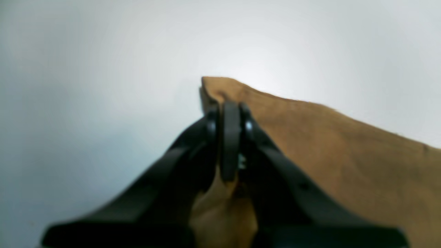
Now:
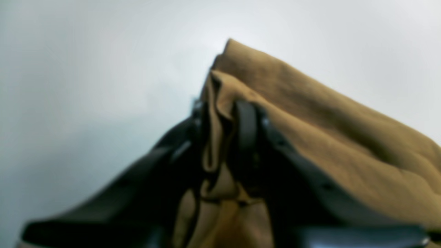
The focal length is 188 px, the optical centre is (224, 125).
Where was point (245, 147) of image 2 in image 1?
moved
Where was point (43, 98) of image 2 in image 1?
out of view
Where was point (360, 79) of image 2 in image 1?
out of view
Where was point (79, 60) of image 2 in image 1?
out of view
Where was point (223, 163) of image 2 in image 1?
moved
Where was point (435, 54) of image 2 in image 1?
out of view
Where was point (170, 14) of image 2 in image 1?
out of view
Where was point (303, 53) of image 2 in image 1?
out of view
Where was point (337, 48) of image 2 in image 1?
out of view
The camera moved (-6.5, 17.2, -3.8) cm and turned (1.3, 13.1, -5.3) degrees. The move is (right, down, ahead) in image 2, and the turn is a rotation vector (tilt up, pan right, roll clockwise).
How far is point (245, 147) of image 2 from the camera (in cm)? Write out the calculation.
In image 1: it moved, so can't triangulate
Depth: about 9.2 cm
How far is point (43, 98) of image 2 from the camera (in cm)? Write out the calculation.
In image 1: out of view, so can't triangulate
Depth: about 10.3 cm
